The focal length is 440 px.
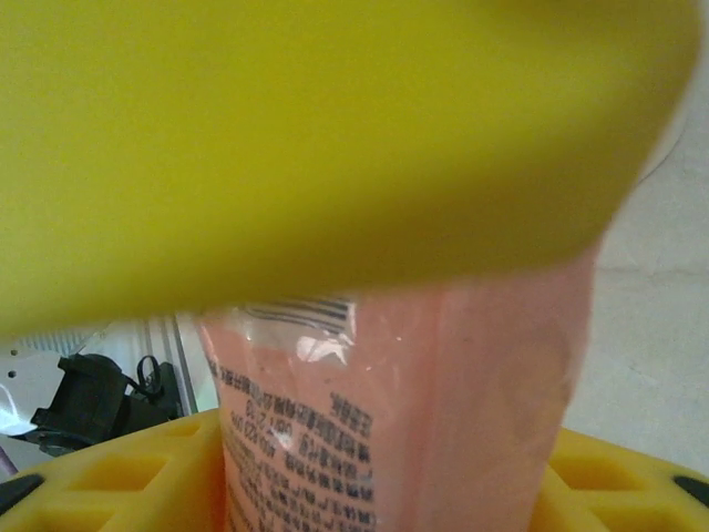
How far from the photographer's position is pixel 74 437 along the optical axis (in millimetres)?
384

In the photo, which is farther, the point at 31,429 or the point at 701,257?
the point at 31,429

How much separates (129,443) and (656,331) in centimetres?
32.4

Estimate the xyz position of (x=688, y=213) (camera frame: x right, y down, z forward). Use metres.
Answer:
(0.251, -0.040, 0.318)

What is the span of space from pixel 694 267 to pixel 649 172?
9.8 cm

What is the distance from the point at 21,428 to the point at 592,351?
0.46 metres

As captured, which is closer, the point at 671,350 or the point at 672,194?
the point at 671,350

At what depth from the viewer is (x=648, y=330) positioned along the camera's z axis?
0.954 feet

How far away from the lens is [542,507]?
0.06 meters

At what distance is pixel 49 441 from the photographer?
387 mm

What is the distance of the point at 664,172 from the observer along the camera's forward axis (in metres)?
0.35

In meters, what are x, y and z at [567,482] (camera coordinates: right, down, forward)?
(0.036, 0.035, 0.070)

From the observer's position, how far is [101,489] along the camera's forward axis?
6.5 cm

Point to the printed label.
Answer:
(365, 432)

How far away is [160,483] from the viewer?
0.201 feet

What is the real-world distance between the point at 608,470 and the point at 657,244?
0.32 metres

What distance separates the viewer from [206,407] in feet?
1.57

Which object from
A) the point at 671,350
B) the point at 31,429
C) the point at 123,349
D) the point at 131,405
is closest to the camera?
the point at 671,350
